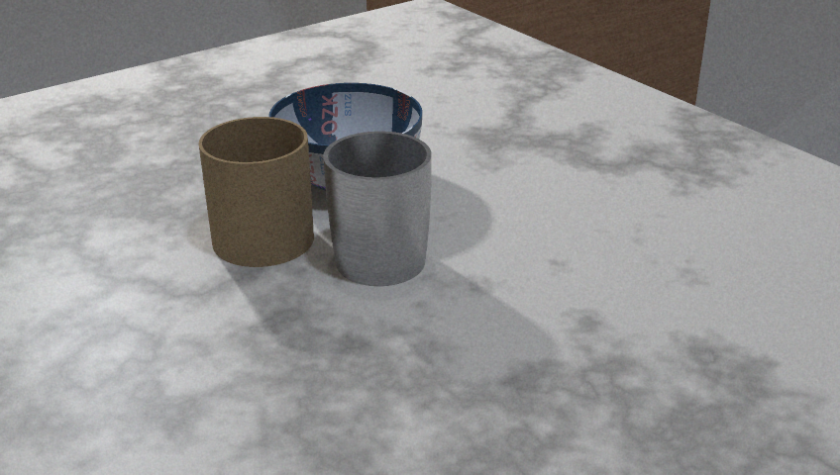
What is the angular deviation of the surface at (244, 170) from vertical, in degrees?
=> ~0 deg
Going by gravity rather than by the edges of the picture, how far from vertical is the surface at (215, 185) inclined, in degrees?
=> ~0 deg
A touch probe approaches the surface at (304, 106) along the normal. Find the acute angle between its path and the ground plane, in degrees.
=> ~9 deg
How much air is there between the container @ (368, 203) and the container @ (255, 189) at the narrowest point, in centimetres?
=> ~1.4 cm
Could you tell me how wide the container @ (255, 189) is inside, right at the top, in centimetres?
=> ~5.3 cm
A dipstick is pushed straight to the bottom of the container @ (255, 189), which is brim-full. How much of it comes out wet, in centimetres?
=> ~5.3 cm
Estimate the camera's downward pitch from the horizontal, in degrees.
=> ~31 deg
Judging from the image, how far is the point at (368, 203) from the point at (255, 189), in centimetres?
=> ~6.3 cm
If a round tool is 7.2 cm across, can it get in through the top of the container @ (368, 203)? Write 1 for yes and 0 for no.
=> 0
